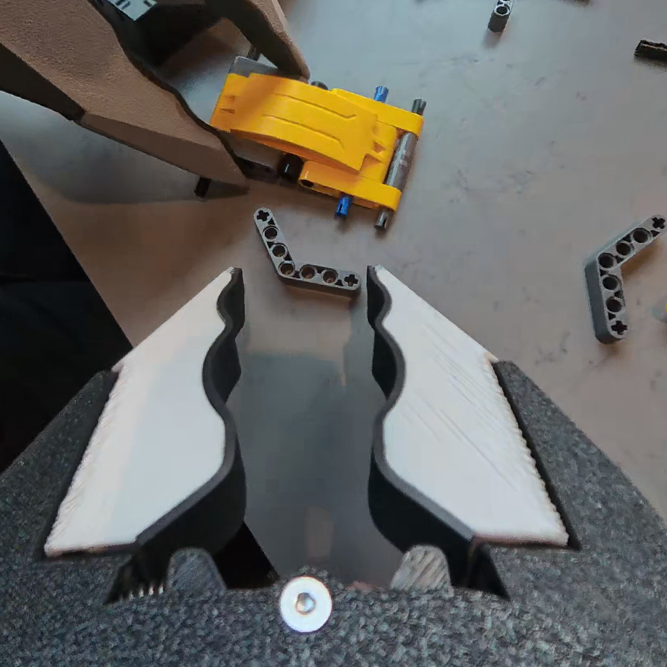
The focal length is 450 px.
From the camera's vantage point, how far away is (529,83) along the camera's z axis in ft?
0.63

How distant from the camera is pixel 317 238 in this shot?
0.17m

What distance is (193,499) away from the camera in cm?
6.7

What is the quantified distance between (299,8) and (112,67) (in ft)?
0.41

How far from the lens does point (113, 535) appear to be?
0.203 feet

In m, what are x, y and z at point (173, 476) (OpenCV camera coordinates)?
(-0.026, 0.023, 0.070)

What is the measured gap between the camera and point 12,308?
0.28m

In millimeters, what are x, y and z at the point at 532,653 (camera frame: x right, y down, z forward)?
(21, 34, 50)

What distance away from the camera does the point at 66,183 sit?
185 millimetres

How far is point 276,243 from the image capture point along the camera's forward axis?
0.17 meters

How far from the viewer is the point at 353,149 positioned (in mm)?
165

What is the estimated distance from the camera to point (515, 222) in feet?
0.57

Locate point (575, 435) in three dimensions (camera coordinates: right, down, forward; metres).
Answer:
(0.042, 0.018, 0.082)
